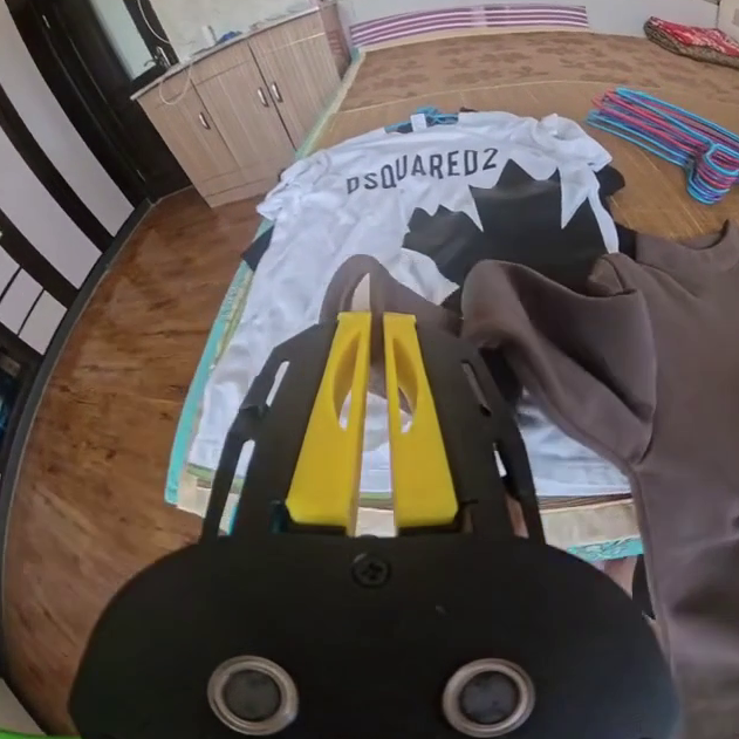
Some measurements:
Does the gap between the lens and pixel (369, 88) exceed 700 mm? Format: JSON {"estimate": true}
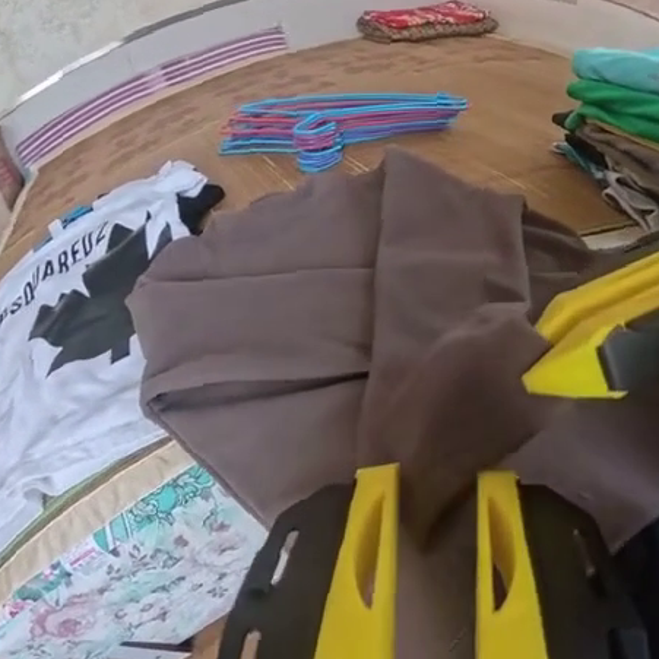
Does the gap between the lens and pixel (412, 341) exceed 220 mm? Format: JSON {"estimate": true}
